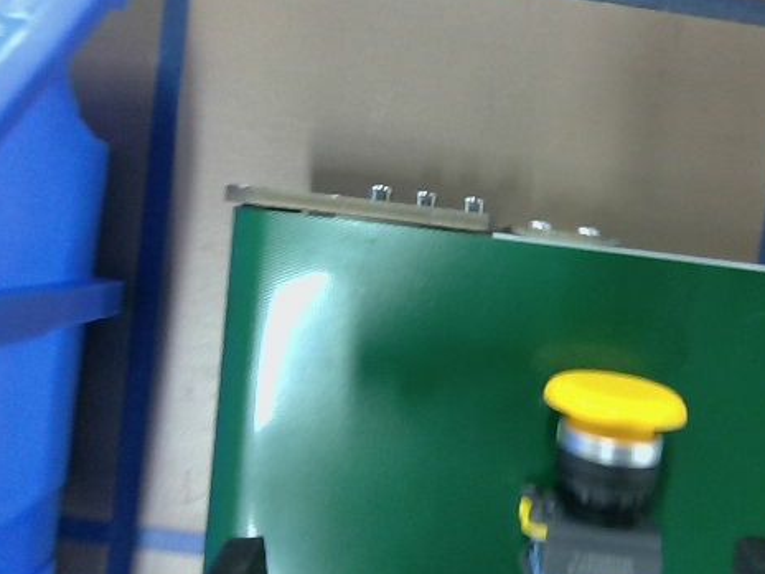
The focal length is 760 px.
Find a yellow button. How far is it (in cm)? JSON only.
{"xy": [617, 406], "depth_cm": 23.6}
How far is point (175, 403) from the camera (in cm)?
32.3
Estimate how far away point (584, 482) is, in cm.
23.7
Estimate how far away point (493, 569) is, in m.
0.249
